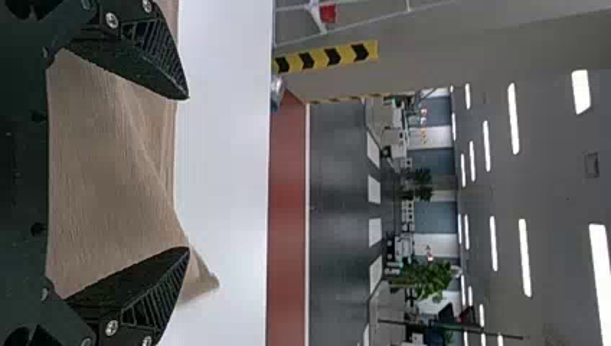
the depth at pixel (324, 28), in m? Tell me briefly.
The distance between the lens and pixel (324, 28) is 2.037 metres.
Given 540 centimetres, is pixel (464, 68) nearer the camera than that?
yep
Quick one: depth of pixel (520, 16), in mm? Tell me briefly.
Relative to the camera, pixel (520, 16) sits at a depth of 1740 millimetres.
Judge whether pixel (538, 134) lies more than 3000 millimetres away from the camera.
yep
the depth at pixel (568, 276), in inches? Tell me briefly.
The distance from the camera to pixel (568, 276) is 148.4 inches.
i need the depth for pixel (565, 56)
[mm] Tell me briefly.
Pixel (565, 56) has a depth from the camera of 2063 millimetres.
